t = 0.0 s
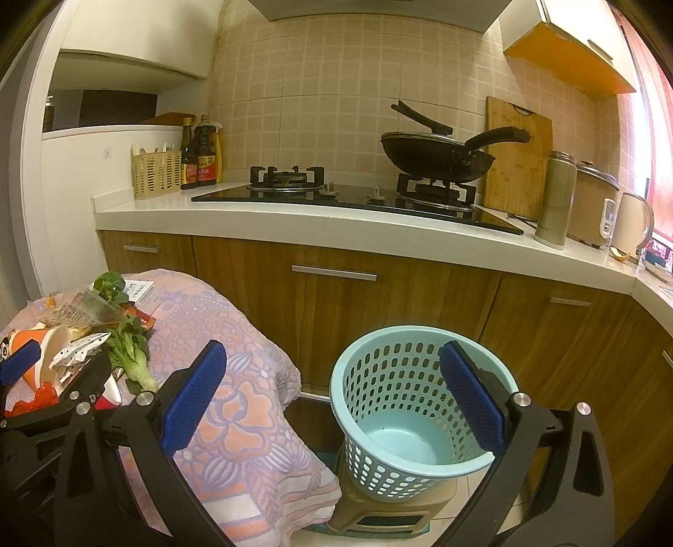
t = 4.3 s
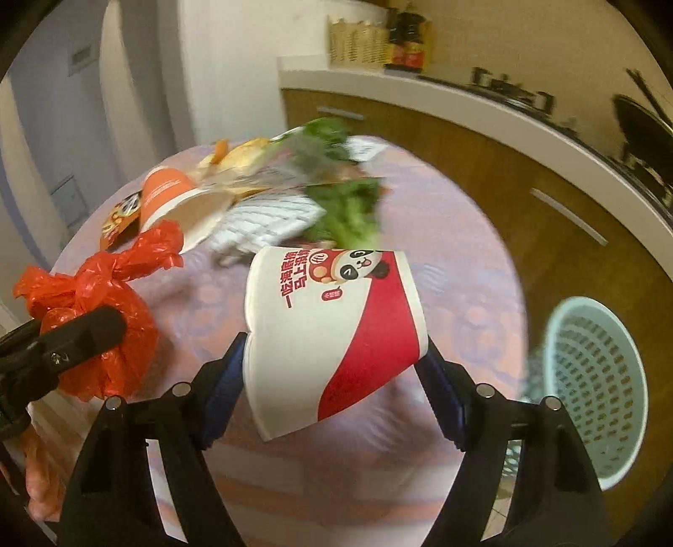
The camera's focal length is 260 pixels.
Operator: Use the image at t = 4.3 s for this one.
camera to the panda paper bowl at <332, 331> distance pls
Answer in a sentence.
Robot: The panda paper bowl at <332, 331> is at a depth of 0.092 m.
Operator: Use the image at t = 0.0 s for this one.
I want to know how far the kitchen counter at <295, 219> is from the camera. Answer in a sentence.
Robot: The scene depth at the kitchen counter at <295, 219> is 0.398 m.
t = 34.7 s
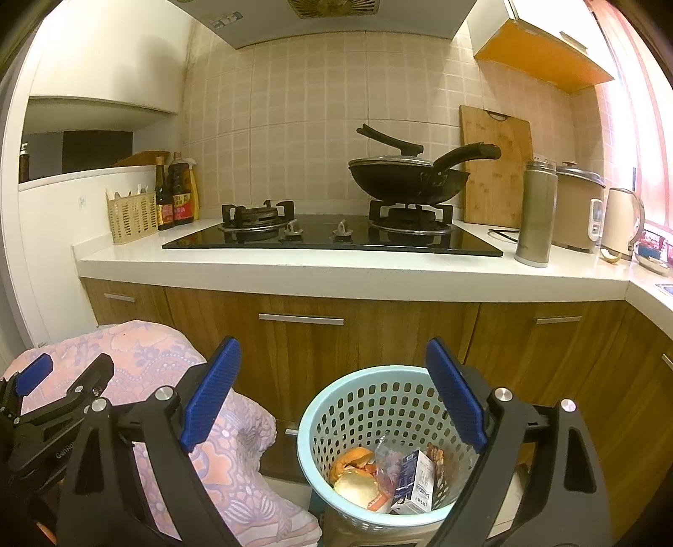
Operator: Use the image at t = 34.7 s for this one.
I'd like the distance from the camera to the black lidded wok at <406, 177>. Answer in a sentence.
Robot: The scene depth at the black lidded wok at <406, 177> is 0.496 m.
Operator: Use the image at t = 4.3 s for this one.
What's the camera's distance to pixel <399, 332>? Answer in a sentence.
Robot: The picture puts pixel <399, 332> at a depth of 0.091 m.
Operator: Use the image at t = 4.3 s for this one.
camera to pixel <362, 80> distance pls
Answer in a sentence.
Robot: Along the camera's viewing axis, pixel <362, 80> is 0.384 m out.
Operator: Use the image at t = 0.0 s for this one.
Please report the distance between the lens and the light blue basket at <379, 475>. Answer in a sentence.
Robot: The picture puts the light blue basket at <379, 475> at a depth of 0.256 m.
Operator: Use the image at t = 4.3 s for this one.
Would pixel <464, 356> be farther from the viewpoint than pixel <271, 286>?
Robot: Yes.
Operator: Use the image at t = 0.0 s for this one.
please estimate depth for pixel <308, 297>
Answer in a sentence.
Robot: Looking through the camera, pixel <308, 297> is about 0.469 m away.
